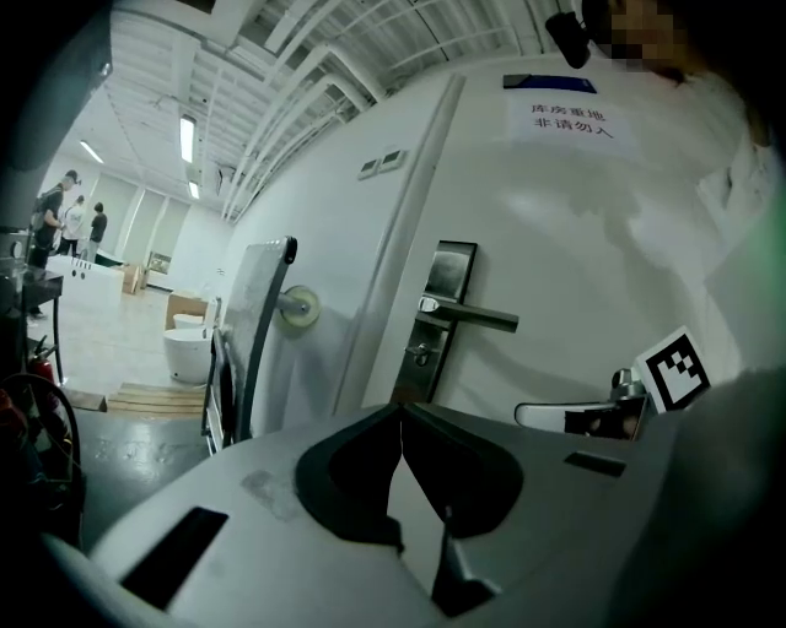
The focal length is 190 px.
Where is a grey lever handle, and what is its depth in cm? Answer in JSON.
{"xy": [437, 308], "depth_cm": 23.4}
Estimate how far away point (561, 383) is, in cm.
19.2
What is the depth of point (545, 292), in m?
0.22
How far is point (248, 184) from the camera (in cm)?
208.9
